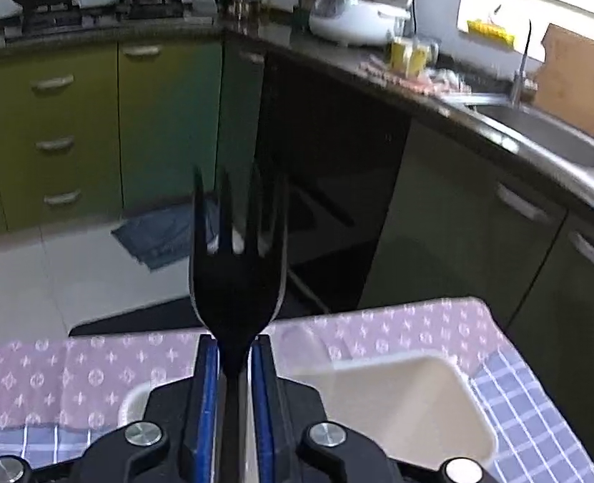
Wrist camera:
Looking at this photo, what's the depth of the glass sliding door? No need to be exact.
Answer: glass sliding door not visible
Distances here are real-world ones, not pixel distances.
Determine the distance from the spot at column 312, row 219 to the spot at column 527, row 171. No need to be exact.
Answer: 734 mm
